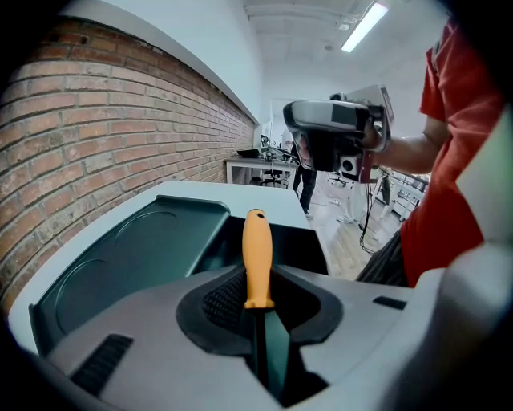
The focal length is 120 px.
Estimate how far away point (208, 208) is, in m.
0.166
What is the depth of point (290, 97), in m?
2.247
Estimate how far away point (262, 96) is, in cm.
230.4
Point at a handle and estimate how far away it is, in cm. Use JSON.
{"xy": [257, 242], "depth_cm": 11.1}
